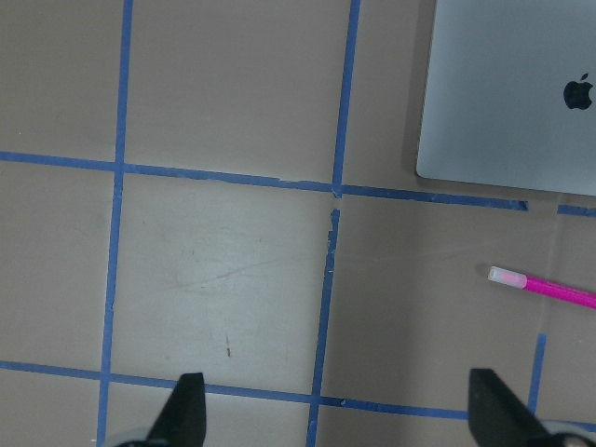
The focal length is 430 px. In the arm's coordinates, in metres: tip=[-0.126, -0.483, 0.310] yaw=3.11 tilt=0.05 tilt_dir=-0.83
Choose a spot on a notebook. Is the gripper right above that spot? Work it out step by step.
Notebook: at (509, 111)
Where the gripper would land: (321, 256)
Gap right in the image ~ 0.197 m
Gap up in the image ~ 0.151 m
Image right, in the arm's axes = (cos(yaw), sin(yaw)) = (cos(3.11), sin(3.11)) = (-1.000, 0.032)
Image up, in the arm's axes = (-sin(yaw), cos(yaw)) = (-0.032, -1.000)
Move = gap right * image right + gap up * image up = 0.197 * (-1.000, 0.032) + 0.151 * (-0.032, -1.000) = (-0.202, -0.145) m
Goal = tip + move = (-0.126, -0.483) + (-0.202, -0.145) = (-0.328, -0.628) m
Length of the move = sqrt((-0.202)**2 + (-0.145)**2) = 0.249 m
Lined up (within 0.02 m)? 0.249 >= 0.02, so no
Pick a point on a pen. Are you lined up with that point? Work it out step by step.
Pen: at (499, 275)
Where the gripper would land: (321, 256)
Gap right in the image ~ 0.192 m
Gap up in the image ~ -0.021 m
Image right, in the arm's axes = (cos(yaw), sin(yaw)) = (cos(3.11), sin(3.11)) = (-1.000, 0.032)
Image up, in the arm's axes = (-sin(yaw), cos(yaw)) = (-0.032, -1.000)
Move = gap right * image right + gap up * image up = 0.192 * (-1.000, 0.032) + (-0.021) * (-0.032, -1.000) = (-0.191, 0.027) m
Goal = tip + move = (-0.126, -0.483) + (-0.191, 0.027) = (-0.317, -0.456) m
Length of the move = sqrt((-0.191)**2 + 0.027**2) = 0.193 m
Lined up (within 0.02 m)? 0.193 >= 0.02, so no
